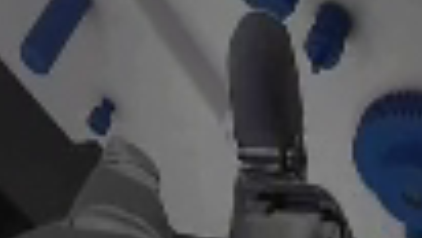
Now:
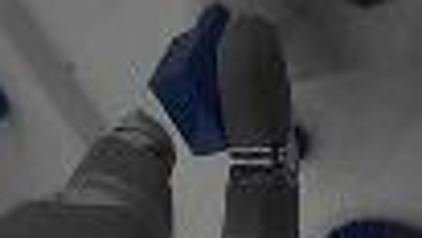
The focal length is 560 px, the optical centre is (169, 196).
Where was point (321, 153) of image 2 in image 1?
[359, 32]
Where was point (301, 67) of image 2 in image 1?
out of view
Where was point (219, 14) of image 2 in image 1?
out of view
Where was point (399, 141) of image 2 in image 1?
out of view
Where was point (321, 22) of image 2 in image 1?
out of view
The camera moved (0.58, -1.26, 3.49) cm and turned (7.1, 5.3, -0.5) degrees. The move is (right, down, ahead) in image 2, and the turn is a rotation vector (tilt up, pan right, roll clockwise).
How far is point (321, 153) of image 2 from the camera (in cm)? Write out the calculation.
Same point in image 1: (359, 32)
Lens distortion: too large to triangulate
Depth ≈ 17.3 cm
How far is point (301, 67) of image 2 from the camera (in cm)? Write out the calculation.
Same point in image 1: out of view, so can't triangulate
Depth ≈ 14.4 cm
